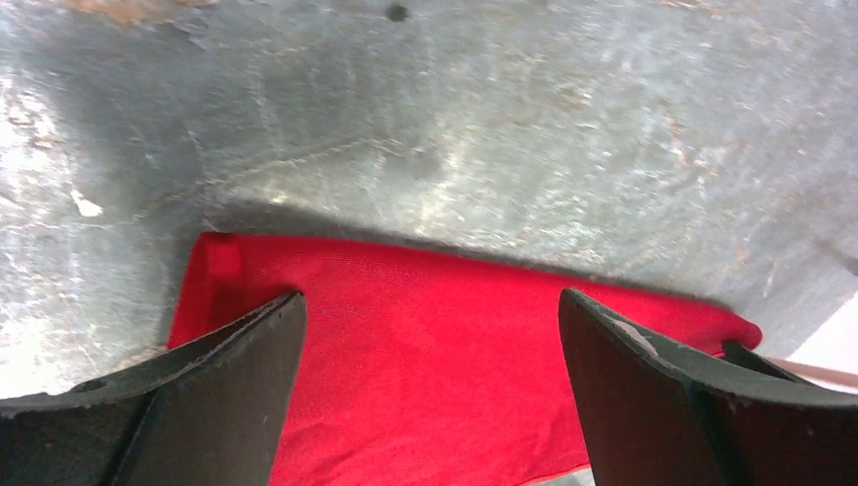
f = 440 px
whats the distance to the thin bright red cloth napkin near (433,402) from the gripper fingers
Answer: I estimate 11.3 cm.
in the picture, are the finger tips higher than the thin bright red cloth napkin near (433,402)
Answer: Yes.
